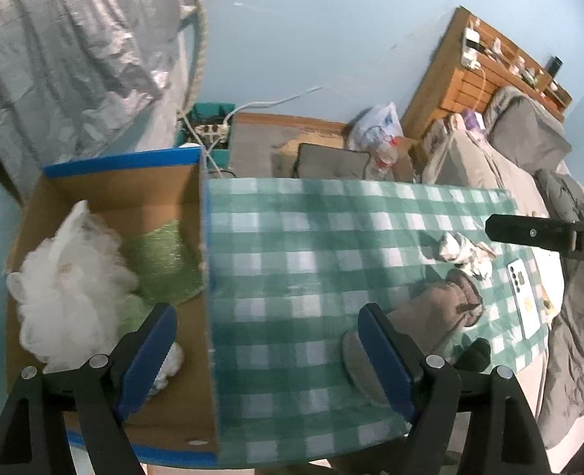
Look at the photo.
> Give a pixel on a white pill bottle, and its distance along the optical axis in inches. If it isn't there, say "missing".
missing
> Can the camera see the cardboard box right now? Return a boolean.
True
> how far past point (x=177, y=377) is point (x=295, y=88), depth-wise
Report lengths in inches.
Looks like 37.4 inches.
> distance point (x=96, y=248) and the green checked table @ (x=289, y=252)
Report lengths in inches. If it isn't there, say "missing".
Around 9.2 inches, point to point.
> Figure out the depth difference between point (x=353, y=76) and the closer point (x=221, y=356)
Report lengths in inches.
33.8 inches more distance.
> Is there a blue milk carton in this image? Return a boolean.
False
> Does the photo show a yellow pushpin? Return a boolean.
False
